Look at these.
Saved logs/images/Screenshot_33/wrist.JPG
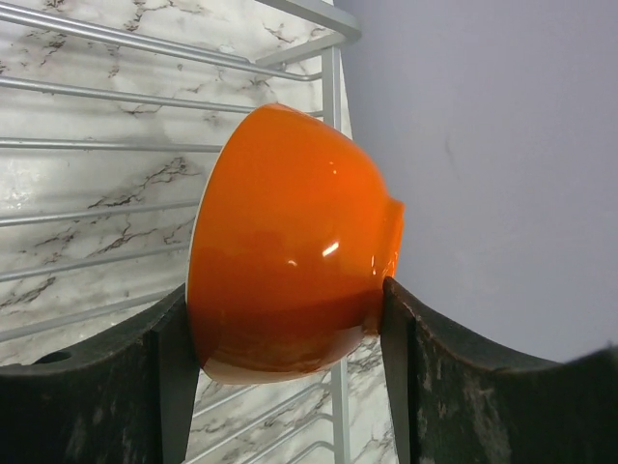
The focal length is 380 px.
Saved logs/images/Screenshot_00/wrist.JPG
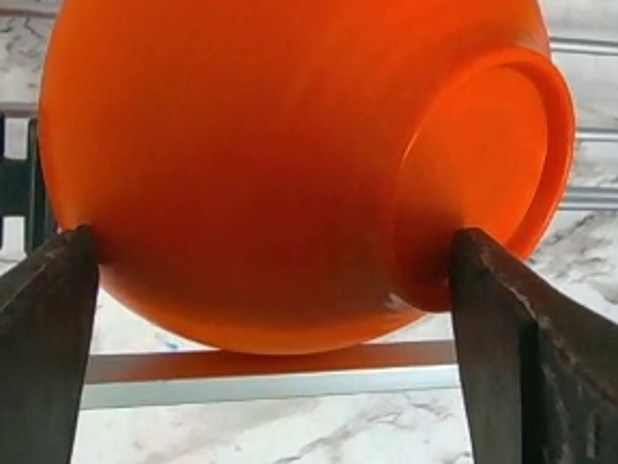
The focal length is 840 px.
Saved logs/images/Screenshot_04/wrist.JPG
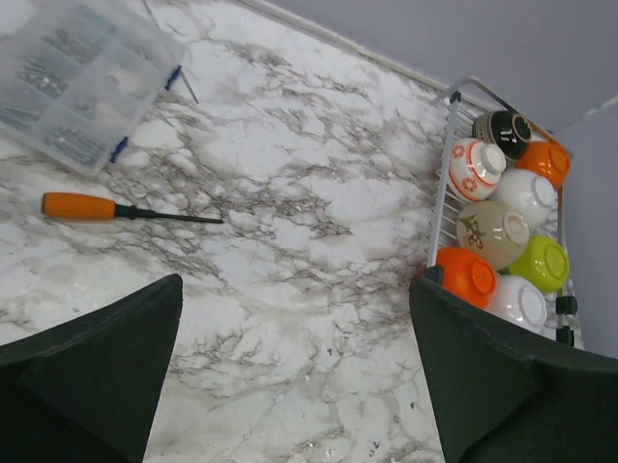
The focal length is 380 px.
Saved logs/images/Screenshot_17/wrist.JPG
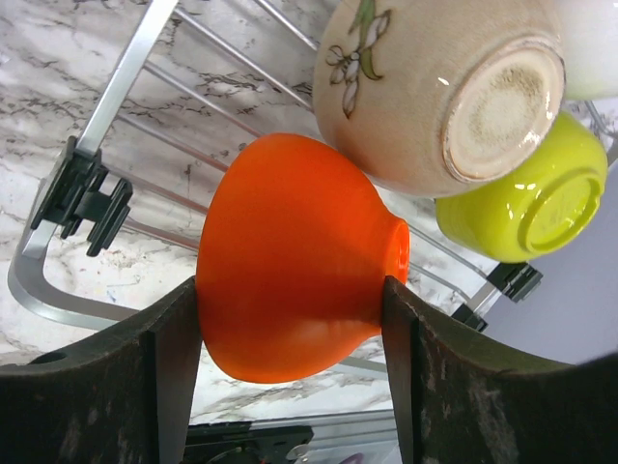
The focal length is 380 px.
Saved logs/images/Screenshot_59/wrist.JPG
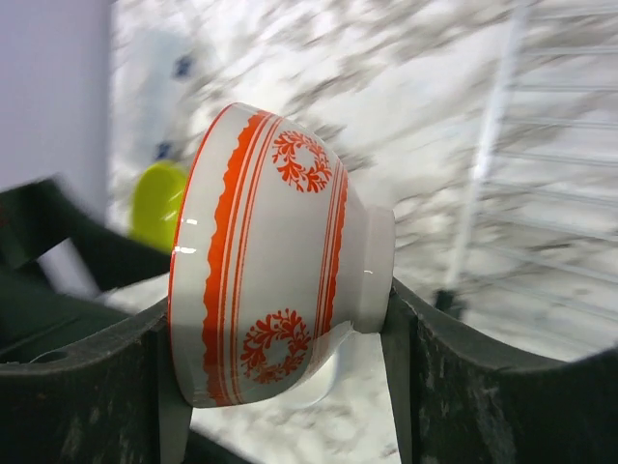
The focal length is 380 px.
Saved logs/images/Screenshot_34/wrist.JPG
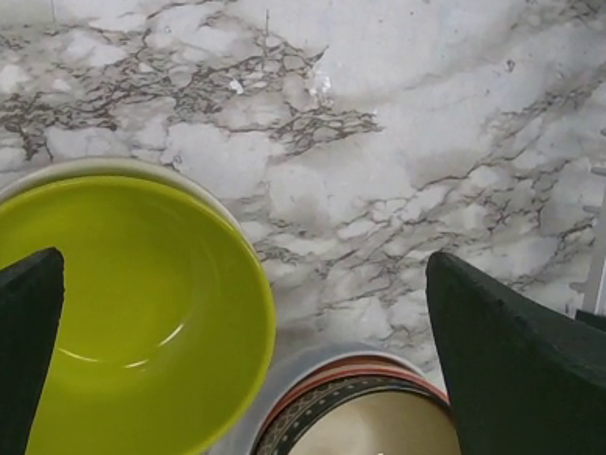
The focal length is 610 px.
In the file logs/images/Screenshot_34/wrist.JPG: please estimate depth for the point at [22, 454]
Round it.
12 cm
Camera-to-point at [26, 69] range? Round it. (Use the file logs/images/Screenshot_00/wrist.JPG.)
23 cm
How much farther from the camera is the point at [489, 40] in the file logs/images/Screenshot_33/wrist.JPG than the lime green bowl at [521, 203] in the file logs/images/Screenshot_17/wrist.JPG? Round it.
7 cm
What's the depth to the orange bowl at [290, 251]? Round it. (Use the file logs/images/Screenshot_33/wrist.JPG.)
11 cm
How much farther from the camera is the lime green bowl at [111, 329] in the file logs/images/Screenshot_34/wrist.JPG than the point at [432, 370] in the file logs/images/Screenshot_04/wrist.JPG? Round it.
13 cm
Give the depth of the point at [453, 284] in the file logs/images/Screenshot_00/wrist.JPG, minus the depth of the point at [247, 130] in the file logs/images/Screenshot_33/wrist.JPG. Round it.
2 cm
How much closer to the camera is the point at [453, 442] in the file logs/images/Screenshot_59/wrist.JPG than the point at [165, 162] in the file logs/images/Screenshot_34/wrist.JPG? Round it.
24 cm
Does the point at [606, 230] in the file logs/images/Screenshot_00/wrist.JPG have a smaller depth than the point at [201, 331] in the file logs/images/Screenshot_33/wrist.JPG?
nope
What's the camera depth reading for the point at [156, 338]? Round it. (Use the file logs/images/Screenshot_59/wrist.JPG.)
9 cm
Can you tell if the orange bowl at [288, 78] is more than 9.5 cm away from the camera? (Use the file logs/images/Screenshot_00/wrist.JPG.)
yep
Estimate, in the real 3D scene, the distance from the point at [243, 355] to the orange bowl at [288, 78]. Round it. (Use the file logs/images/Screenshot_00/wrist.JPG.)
7 cm
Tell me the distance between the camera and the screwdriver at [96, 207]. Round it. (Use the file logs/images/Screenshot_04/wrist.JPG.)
39 cm
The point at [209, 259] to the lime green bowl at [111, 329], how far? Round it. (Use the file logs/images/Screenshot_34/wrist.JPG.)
5 cm
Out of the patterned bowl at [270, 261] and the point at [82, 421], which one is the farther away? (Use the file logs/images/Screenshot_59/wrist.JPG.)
the patterned bowl at [270, 261]
